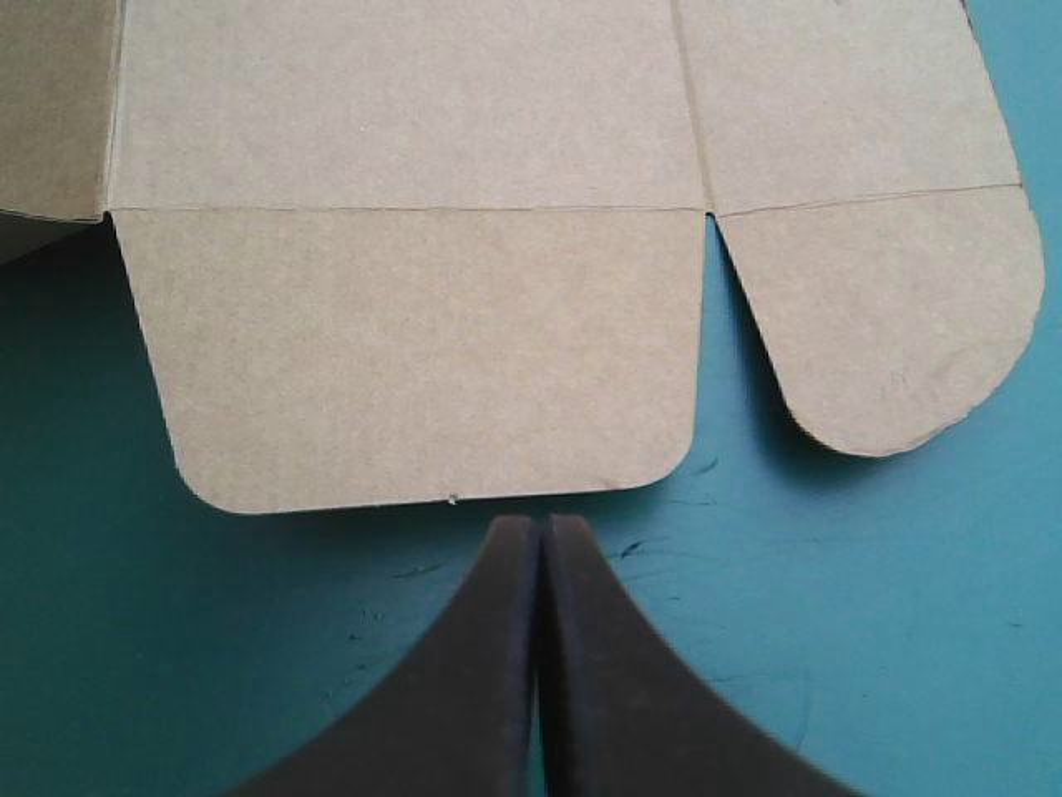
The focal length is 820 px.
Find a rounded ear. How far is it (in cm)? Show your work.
Pixel: (896, 316)
Endpoints: (761, 340), (1037, 311)
Span in pixels = √((1037 - 761)² + (340 - 311)²) = 278 px
Real span ≈ 8.3 cm
Depth = focal length · real span / span in pixels = 820 · 8.3 / 278 = 24.5 cm
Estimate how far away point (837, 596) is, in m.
0.23
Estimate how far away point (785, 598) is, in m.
0.23
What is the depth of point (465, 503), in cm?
23.7
